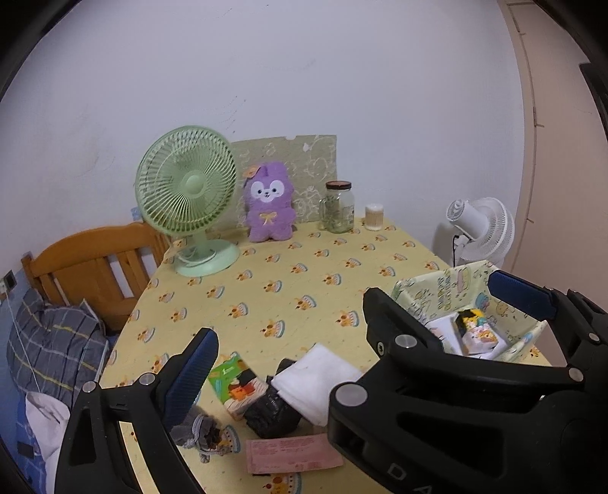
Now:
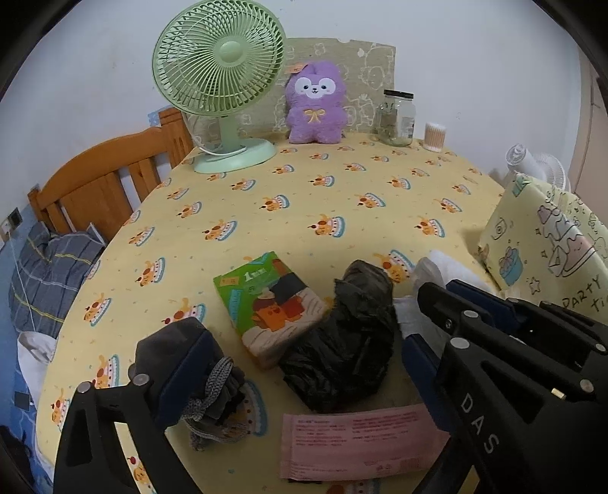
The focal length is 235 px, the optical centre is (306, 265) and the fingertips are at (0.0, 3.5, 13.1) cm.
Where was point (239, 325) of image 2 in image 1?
[222, 398]
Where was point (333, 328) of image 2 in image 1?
[267, 398]
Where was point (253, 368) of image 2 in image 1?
[231, 420]
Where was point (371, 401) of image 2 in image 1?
[294, 433]
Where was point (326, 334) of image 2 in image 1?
[264, 401]
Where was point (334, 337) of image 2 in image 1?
[268, 402]
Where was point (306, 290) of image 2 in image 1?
[255, 378]
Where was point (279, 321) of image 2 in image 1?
[242, 395]
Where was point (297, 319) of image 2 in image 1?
[251, 394]
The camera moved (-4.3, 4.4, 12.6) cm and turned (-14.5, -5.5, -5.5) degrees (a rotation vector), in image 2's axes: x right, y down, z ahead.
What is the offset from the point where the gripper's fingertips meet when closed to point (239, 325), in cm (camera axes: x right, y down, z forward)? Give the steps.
In image 1: (222, 398)
Lens distortion: too large to triangulate
Depth by eye: about 13.0 cm
Right of the camera: about -3.9 cm
Down from the camera: about 3.5 cm
From the fingertips = (right, down, depth) - fingertips = (-3.9, 3.5, 13.0) - (0.0, 3.5, 13.1) = (-3.9, 0.0, -0.1) cm
Would closing now pinch that exact spot? maybe
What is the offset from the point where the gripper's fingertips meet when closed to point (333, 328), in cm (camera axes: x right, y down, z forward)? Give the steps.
In image 1: (267, 398)
Lens distortion: too large to triangulate
Depth by eye: about 11.9 cm
Right of the camera = (x - centre x) * depth / focal length = (333 - 306) * 11.9 / 235 = 1.4 cm
Down from the camera = (y - centre y) * depth / focal length = (328 - 265) * 11.9 / 235 = 3.2 cm
From the fingertips = (right, down, depth) - fingertips = (1.4, 3.2, 11.9) - (0.0, 3.5, 13.1) = (1.4, -0.3, -1.2) cm
Would closing now pinch that exact spot? yes
